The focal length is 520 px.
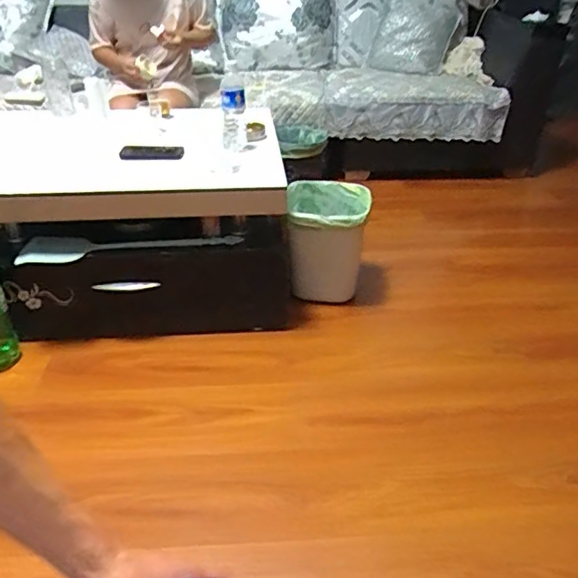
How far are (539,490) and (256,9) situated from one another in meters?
2.066

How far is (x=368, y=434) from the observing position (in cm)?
112.2

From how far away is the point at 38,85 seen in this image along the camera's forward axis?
2007 millimetres

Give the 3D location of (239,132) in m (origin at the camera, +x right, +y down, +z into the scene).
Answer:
(-0.126, -0.399, 1.330)

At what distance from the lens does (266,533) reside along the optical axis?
3.080ft

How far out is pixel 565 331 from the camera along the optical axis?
1.415 metres

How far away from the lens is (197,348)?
136.0cm

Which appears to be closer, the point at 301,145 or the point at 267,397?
the point at 267,397

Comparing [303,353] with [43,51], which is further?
[43,51]

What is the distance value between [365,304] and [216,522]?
807 millimetres

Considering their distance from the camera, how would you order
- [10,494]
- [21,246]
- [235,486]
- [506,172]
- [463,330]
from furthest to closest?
[506,172] > [463,330] > [21,246] > [235,486] > [10,494]

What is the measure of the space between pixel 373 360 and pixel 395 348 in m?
0.076

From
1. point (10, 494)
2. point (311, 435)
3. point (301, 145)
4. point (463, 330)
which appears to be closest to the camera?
point (10, 494)

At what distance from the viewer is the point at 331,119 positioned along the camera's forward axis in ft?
6.889

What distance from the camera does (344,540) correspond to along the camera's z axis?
91.8 centimetres

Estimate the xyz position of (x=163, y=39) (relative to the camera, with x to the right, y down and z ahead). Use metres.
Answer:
(-0.419, -0.831, 1.743)

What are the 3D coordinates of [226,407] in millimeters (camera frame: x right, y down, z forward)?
(-142, 269, 1182)

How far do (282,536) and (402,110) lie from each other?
5.222 feet

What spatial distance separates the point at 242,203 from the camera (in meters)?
1.205

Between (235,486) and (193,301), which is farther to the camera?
(193,301)

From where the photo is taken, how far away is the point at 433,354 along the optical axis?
4.383 feet

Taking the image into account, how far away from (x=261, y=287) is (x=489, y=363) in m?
0.607

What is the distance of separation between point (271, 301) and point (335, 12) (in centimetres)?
149.8
